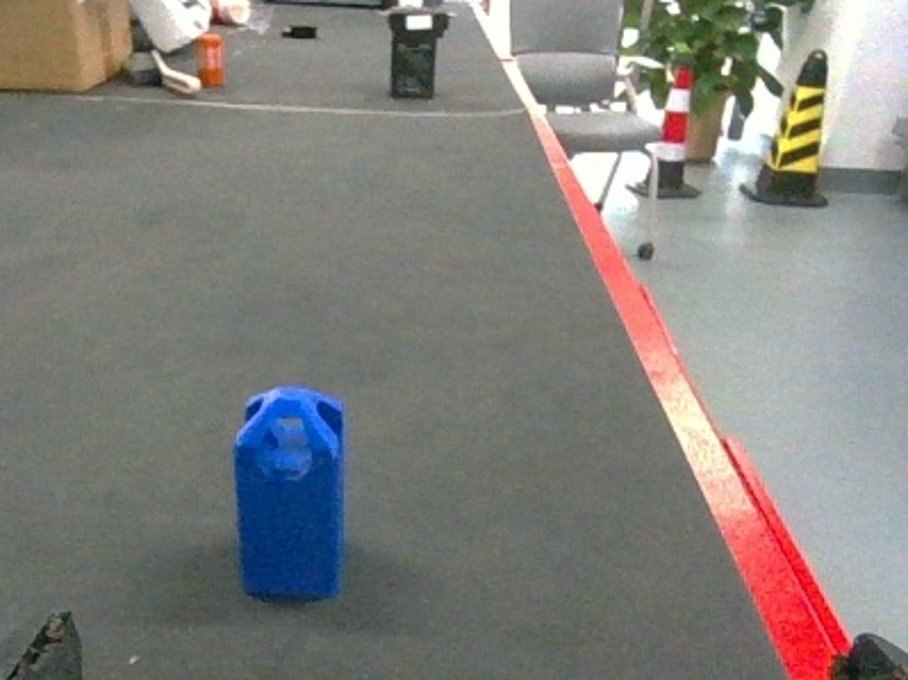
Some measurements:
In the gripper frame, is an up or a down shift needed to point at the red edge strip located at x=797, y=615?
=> down
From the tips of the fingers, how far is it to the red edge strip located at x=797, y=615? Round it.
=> 38 cm
